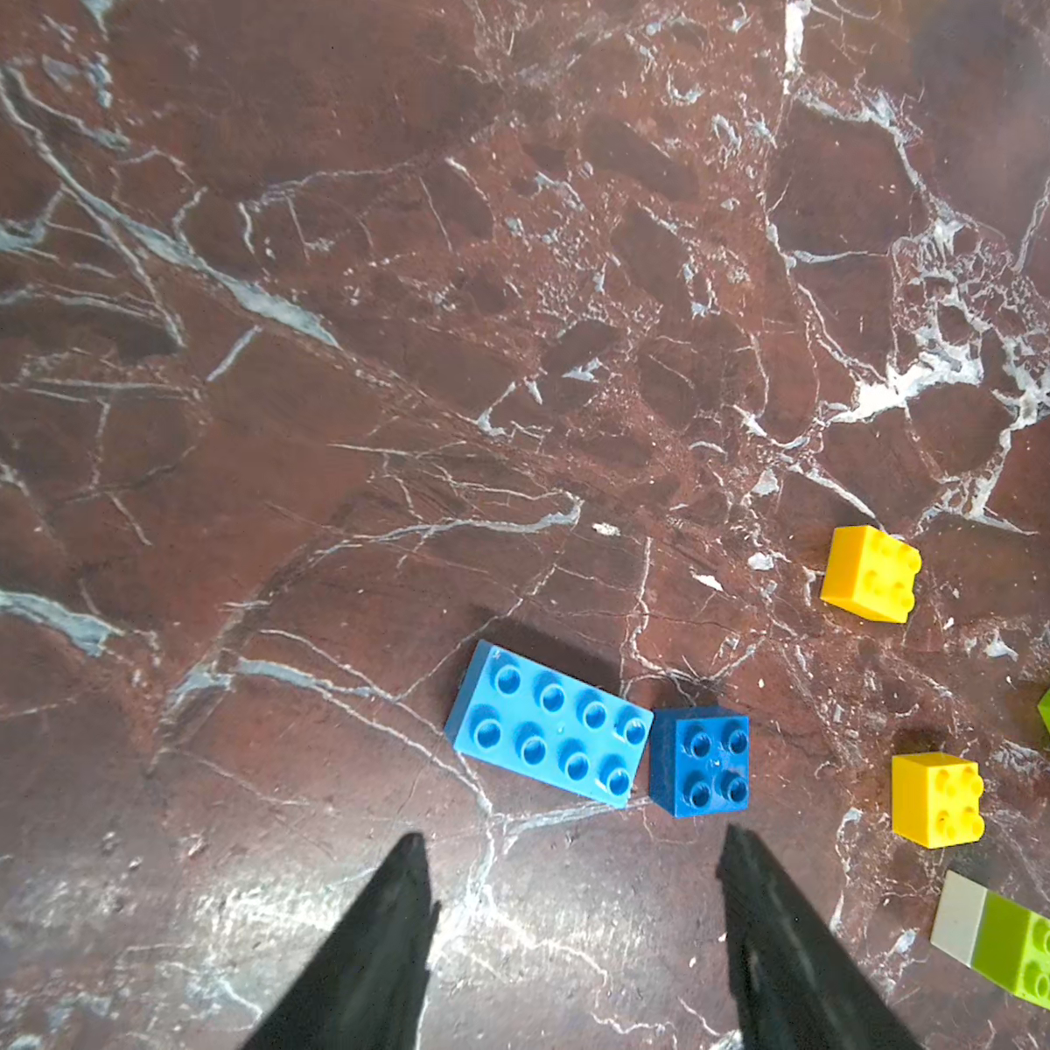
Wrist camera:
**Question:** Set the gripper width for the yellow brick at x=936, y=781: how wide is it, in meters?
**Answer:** approx. 0.037 m

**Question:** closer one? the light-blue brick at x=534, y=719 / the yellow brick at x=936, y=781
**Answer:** the light-blue brick

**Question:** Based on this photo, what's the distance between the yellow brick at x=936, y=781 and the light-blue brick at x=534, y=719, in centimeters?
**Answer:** approx. 18.9 cm

